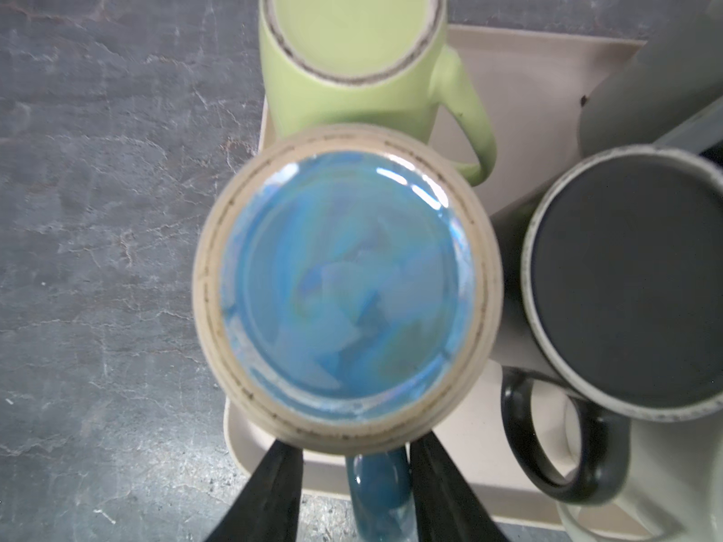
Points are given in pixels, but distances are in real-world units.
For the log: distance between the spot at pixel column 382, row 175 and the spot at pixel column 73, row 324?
In the real scene, the spot at pixel column 382, row 175 and the spot at pixel column 73, row 324 are separated by 23.0 centimetres, point to point.
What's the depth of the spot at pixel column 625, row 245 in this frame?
The spot at pixel column 625, row 245 has a depth from the camera of 9.7 centimetres.
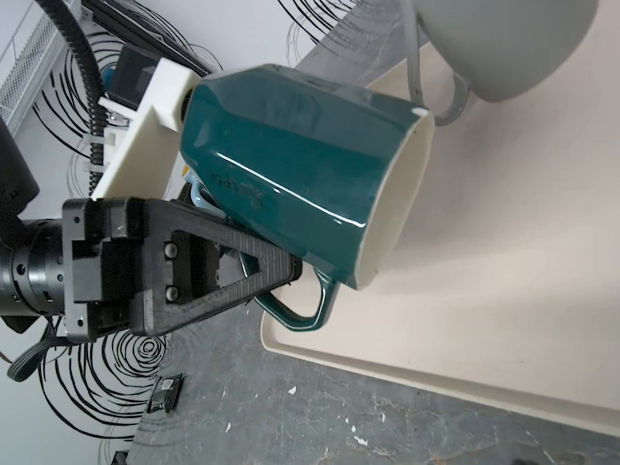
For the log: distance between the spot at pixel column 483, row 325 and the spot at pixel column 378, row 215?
In the real scene, the spot at pixel column 483, row 325 and the spot at pixel column 378, row 215 are separated by 9.5 centimetres, point to point.
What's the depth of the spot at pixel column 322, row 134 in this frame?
The spot at pixel column 322, row 134 has a depth from the camera of 15.9 centimetres.
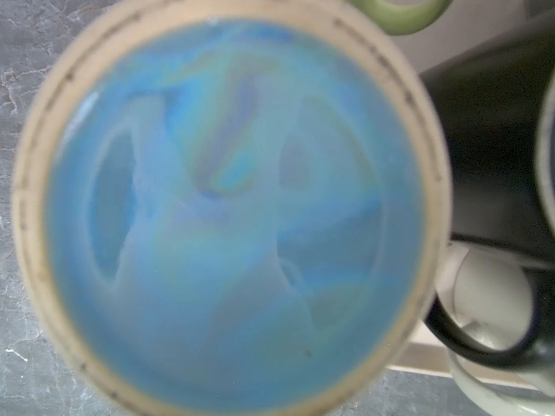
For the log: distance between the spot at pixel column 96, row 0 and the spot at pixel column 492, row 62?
In the real scene, the spot at pixel column 96, row 0 and the spot at pixel column 492, row 62 are separated by 18.4 centimetres, point to point.
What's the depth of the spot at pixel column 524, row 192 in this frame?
The spot at pixel column 524, row 192 has a depth from the camera of 8.0 centimetres.
